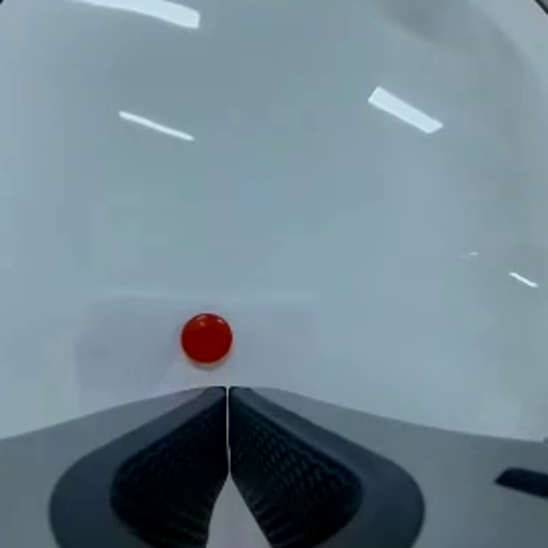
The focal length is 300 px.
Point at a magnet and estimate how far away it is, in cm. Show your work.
Location: (205, 338)
Edges: (180, 340), (233, 340)
Apparent size = 233 − 180 = 53 px
Physical size ≈ 3.1 cm
Distance from the camera = focal length × physical size ÷ apparent size = 300 × 3.1 ÷ 53 = 17.5 cm
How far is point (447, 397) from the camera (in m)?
0.210
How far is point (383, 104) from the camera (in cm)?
20.2
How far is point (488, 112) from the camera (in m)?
0.224
